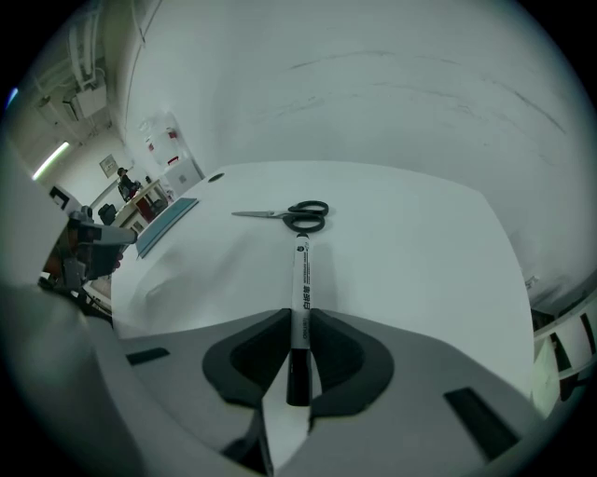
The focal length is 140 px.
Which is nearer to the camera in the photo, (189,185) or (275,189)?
(275,189)

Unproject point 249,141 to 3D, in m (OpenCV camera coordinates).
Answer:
(-0.266, -0.512, 0.628)

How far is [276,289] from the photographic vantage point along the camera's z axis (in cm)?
14.0

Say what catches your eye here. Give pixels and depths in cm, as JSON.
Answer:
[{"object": "marker", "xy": [301, 279], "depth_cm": 12.3}]

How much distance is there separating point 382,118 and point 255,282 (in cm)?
56.1

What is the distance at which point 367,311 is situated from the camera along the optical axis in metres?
0.108

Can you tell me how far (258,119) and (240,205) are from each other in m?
0.545

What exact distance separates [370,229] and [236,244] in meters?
0.187

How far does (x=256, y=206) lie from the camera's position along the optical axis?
255mm

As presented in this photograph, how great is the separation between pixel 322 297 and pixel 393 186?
23.6 cm

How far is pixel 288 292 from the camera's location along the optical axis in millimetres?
135

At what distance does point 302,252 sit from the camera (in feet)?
0.450

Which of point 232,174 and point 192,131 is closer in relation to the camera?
point 232,174

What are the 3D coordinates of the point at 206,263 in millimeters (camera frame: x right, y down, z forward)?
(-137, 35, 183)

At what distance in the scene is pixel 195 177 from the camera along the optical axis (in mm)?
1068

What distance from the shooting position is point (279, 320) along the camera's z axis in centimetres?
8.8

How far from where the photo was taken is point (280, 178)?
1.052 feet

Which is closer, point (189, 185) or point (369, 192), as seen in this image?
point (369, 192)
